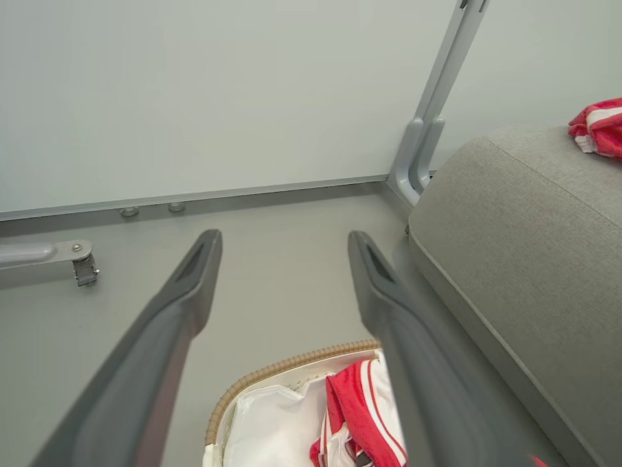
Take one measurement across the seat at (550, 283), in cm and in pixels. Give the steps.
Actual size: about 43.3 cm
Endpoints: (550, 128), (550, 438)
Size in the image = 438 - 128 = 310 px
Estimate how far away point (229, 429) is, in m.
0.32
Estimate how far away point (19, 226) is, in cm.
64.1
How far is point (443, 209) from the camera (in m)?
0.52
